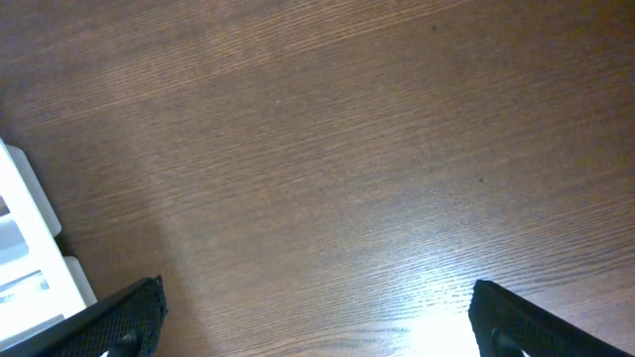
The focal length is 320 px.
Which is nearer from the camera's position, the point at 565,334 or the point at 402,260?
the point at 565,334

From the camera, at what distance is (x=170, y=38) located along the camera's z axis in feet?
0.903

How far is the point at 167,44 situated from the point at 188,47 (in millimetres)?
18

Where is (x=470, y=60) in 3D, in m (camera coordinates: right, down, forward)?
(0.135, -0.100, 0.276)

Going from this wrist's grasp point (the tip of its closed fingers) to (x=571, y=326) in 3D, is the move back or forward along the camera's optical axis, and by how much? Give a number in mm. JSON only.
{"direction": "back", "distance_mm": 30}

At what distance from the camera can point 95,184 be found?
11.31 inches

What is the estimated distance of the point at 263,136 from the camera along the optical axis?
0.283 m

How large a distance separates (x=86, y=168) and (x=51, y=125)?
48 millimetres

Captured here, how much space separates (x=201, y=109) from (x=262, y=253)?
0.455 feet

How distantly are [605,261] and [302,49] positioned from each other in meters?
0.334

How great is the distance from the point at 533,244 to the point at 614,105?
0.139 metres

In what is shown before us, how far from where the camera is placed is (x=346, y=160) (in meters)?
0.284

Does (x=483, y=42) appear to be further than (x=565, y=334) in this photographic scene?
Yes

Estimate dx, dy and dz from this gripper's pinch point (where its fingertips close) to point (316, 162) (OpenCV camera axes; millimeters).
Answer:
(1, -48, 190)

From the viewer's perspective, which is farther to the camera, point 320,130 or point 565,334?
point 320,130

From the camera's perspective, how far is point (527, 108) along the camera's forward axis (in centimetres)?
27.9

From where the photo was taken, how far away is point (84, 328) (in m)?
0.064

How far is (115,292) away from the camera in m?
0.297

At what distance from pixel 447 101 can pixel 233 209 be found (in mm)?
211

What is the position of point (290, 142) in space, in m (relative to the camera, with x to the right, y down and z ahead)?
(-0.021, -0.031, 0.283)

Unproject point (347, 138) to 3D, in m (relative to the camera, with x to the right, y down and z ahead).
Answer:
(0.029, -0.034, 0.282)

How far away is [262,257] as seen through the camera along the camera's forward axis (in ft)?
0.961

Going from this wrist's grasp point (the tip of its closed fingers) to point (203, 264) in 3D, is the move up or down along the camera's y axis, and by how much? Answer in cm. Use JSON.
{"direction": "down", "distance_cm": 4.5}

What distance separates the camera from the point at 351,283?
0.295 meters

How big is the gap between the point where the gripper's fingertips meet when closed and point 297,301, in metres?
0.218
